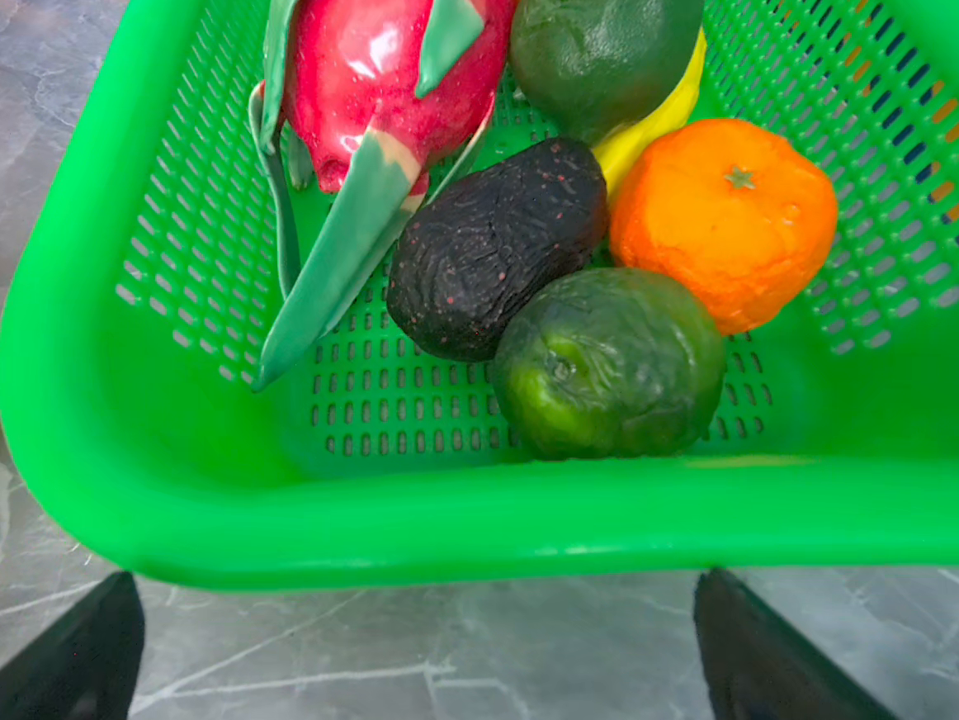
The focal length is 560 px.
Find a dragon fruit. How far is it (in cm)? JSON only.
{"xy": [394, 6], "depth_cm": 17.4}
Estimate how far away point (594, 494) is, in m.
0.106
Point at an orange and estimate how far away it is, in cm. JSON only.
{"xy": [725, 212], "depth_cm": 16.6}
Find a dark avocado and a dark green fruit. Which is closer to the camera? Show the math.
Dark avocado: at (510, 229), depth: about 16.6 cm
Dark green fruit: at (609, 357), depth: about 14.0 cm
Compare the depths: 14.0 < 16.6
Closer: dark green fruit
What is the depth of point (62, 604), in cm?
18.6
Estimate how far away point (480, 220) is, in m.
0.167
